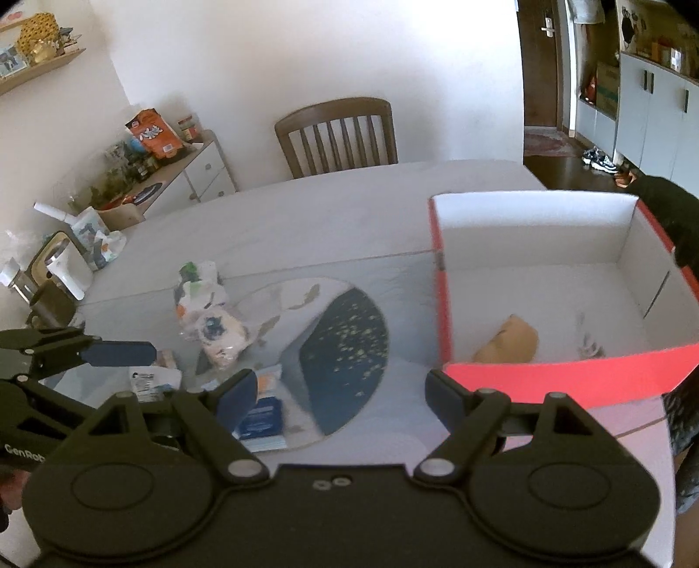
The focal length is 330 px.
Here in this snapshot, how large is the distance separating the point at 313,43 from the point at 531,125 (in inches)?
82.98

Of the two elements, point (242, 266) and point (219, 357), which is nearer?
point (219, 357)

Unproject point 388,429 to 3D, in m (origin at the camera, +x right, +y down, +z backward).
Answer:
(0.031, 0.102, -0.261)

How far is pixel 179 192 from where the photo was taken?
837 millimetres

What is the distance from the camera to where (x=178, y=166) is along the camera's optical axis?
868 millimetres

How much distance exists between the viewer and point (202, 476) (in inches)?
2.03

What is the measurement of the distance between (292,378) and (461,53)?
3.573 ft

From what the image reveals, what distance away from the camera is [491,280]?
0.339 metres

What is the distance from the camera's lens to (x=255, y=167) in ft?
3.723

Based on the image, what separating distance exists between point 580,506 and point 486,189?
1.676 feet

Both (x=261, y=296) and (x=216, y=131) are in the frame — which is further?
(x=216, y=131)

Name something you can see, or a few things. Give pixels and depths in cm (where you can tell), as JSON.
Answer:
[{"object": "blue sachet", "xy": [261, 419], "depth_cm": 27.7}, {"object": "round blue-and-white mat", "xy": [344, 349], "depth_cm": 32.3}, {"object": "open red shoebox", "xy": [568, 385]}, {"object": "wooden chair", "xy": [334, 113], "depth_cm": 93.5}, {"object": "cluttered sideboard", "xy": [144, 184], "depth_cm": 84.4}, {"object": "small white scrap", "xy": [587, 343], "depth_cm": 26.1}]

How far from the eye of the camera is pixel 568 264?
32.8 cm

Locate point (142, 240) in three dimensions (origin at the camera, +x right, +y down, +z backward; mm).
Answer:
(-477, -157, -625)

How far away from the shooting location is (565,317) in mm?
287

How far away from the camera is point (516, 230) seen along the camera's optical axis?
0.309 meters

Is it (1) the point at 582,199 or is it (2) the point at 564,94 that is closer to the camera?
(1) the point at 582,199

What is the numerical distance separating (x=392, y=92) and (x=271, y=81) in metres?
0.406
